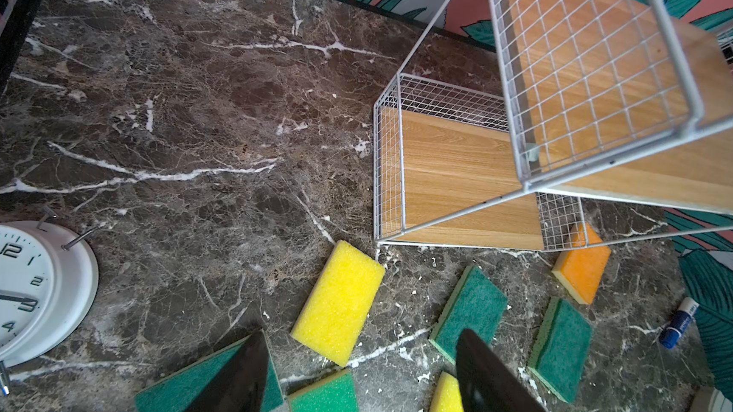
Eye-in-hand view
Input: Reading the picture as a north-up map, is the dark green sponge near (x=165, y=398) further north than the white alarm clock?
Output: no
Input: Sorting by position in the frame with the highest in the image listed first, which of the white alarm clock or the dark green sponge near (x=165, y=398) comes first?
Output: the white alarm clock
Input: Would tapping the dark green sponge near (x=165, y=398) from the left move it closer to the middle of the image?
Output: yes
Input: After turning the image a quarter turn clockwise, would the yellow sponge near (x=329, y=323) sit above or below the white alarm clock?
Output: below
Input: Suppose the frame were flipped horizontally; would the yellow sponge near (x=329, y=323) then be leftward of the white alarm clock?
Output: yes
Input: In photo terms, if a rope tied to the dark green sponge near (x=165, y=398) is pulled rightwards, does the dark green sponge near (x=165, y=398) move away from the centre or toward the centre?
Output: toward the centre
